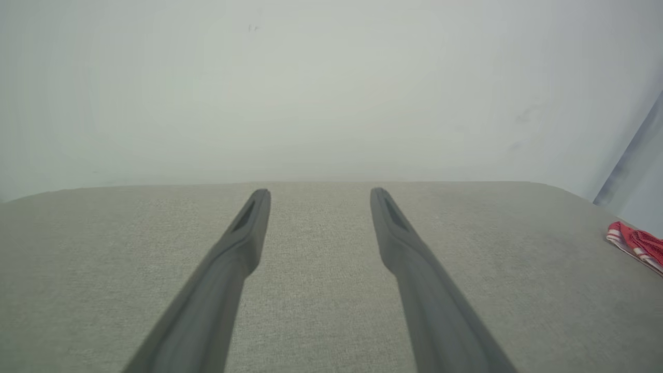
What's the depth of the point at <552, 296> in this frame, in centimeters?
26.5
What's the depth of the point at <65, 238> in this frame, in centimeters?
29.0
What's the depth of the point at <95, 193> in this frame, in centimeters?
39.2
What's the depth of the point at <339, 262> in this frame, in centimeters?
28.4
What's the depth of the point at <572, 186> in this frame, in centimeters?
88.1
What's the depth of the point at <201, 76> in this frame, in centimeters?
52.9
